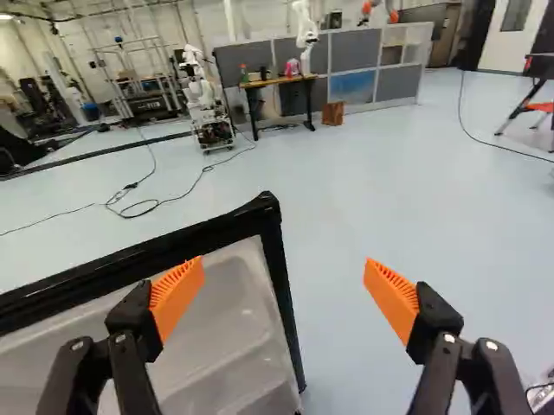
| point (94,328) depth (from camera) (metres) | 0.2 |
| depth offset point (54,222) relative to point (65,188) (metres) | -0.6 |
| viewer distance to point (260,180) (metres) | 2.0 |
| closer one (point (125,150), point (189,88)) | point (189,88) |
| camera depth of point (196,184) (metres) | 2.1 |
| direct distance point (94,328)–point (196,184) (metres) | 2.1 |
